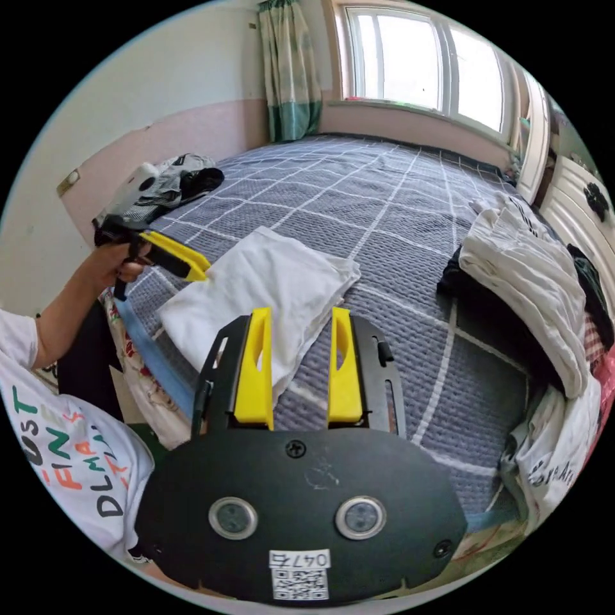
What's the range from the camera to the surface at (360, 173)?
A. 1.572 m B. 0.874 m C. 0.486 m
C.
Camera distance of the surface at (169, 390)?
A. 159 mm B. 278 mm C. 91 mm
A.
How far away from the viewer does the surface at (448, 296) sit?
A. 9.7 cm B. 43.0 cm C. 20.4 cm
C.
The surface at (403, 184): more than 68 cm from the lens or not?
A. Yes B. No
B.
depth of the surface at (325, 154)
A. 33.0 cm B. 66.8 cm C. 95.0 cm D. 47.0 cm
B.
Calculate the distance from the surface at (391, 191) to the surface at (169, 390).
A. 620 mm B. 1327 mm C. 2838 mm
A.
